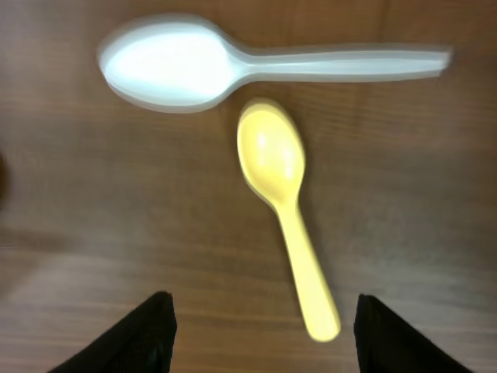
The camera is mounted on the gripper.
Is the breadth of the translucent white handle at <348, 65> smaller than 40 millimetres?
Answer:
Yep
What's your best estimate of how long the translucent white handle at <348, 65> is in mm? A rough figure will do. Leave out the unit.
Answer:
103
